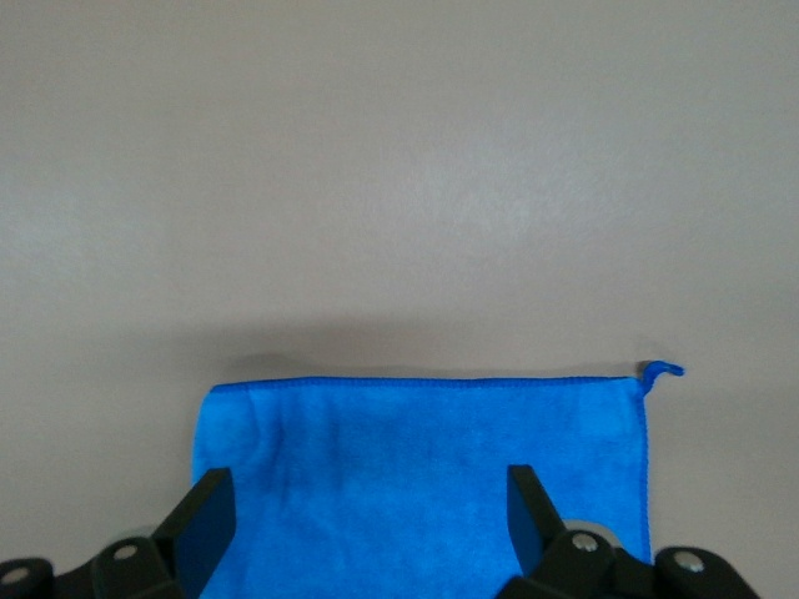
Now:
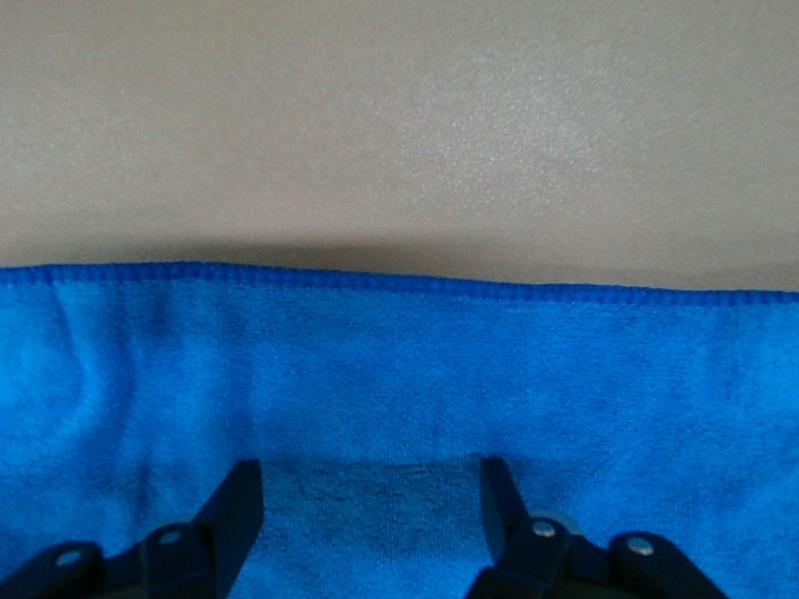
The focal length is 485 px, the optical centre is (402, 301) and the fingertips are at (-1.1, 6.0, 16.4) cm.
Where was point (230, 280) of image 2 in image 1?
[328, 384]
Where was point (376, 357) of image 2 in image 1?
[397, 418]
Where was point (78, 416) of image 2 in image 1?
[256, 454]
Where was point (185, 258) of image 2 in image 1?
[308, 375]
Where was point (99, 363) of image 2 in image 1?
[267, 427]
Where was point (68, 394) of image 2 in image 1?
[252, 443]
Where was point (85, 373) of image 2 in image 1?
[260, 432]
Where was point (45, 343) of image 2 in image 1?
[244, 419]
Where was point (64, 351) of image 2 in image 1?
[252, 422]
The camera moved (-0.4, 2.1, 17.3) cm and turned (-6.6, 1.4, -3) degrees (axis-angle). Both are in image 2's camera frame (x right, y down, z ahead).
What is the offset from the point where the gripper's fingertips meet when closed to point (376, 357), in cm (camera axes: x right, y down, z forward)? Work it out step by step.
Same point in image 1: (397, 418)
Lens distortion: small
Corrected for the turn = (397, 418) rotated by (6.6, -1.4, 3) degrees = (381, 360)
Parallax in x = 381 - 376 = 5 px, too small to triangulate
Depth by eye ~ 14.7 cm
Right of the camera = (x - centre x) * depth / focal length = (376 - 402) * 14.7 / 485 = -0.8 cm
Down from the camera = (y - centre y) * depth / focal length = (357 - 301) * 14.7 / 485 = 1.7 cm
From the fingertips = (right, down, depth) - fingertips = (-0.8, 1.7, 14.7) - (-1.1, 6.0, 16.4) = (0.3, -4.3, -1.7) cm
If I closed now, would that point be between the fingertips? no
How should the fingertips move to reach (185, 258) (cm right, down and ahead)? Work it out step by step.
Same point in image 1: (308, 375)
Lens distortion: small
Corrected for the turn = (308, 375) rotated by (6.6, -1.4, 3) degrees = (294, 314)
Parallax in x = 294 - 185 = 109 px
Pixels from centre = 294 - 402 = -108 px
Depth = (focal length * move right - pixels from centre * move ahead) / parallax = (485 * (-0.4) - (-108) * 17.3) / 109 = (-194 - (-1868.4)) / 109 = 1674.4 / 109 = 15.4 cm
Right of the camera = (x - centre x) * depth / focal length = (185 - 402) * 15.4 / 485 = -6.9 cm
Down from the camera = (y - centre y) * depth / focal length = (258 - 301) * 15.4 / 485 = -1.4 cm
From the fingertips = (right, down, depth) - fingertips = (-6.9, -1.4, 15.4) - (-1.1, 6.0, 16.4) = (-5.8, -7.4, -1.0) cm
If I closed now, would that point be between the fingertips? no
